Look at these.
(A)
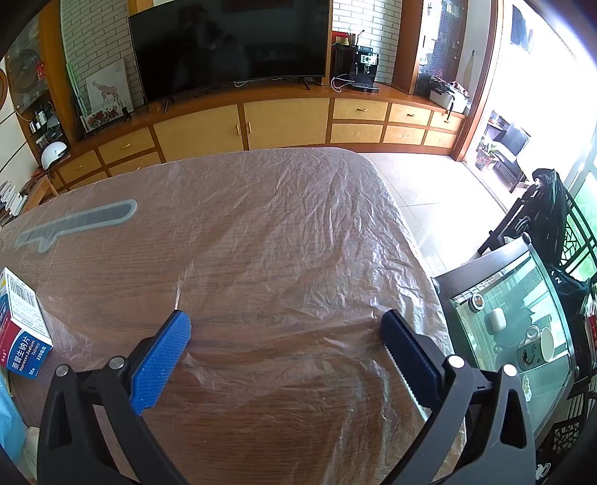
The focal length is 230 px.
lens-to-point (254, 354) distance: 0.093 m.
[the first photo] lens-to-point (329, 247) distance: 0.131 m.
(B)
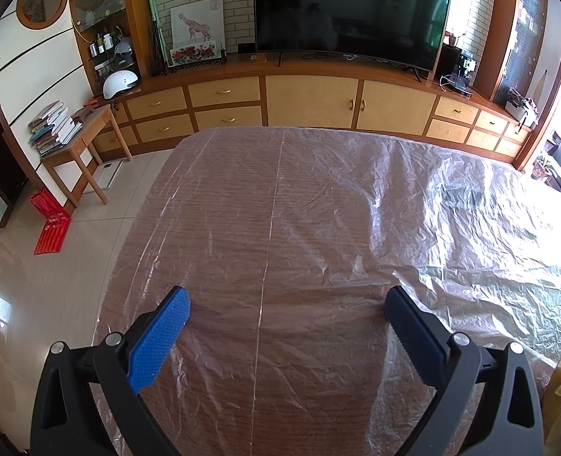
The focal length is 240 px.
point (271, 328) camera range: 0.100 m.
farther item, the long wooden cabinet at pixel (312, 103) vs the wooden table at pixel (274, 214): The long wooden cabinet.
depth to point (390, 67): 1.198 m.
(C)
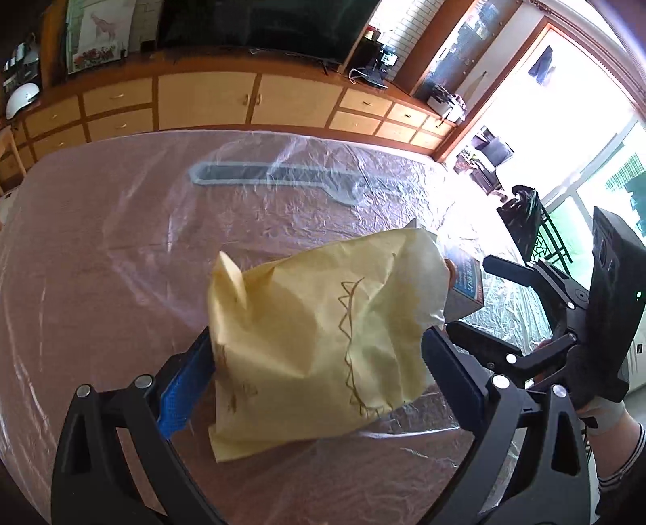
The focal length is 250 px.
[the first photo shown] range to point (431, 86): 1.389 m.
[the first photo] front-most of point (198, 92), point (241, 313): Point (241, 313).
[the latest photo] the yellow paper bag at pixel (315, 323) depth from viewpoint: 0.092 m.
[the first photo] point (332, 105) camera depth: 1.288 m.
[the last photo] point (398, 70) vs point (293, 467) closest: Point (293, 467).
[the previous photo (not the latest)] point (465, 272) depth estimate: 0.111 m.
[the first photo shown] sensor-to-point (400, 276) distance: 0.120 m.
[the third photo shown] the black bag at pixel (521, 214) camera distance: 1.352 m.
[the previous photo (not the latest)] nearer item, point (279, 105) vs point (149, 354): Point (149, 354).
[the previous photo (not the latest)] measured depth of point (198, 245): 0.126 m.
